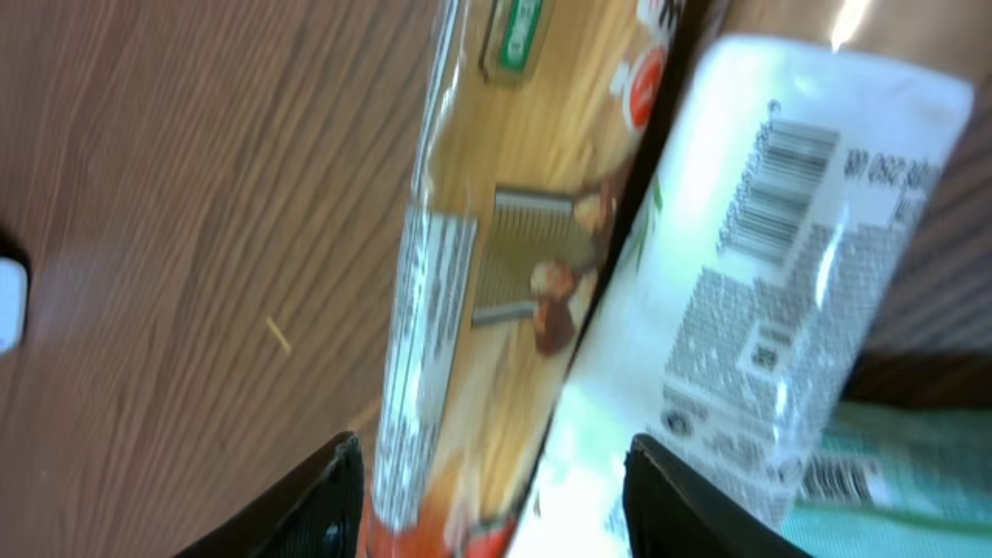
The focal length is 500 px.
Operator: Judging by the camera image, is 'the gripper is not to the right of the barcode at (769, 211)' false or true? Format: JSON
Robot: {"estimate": "true"}
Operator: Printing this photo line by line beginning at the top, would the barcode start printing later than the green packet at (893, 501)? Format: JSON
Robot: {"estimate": "no"}
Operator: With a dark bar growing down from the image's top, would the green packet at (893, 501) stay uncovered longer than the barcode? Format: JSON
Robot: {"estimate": "yes"}
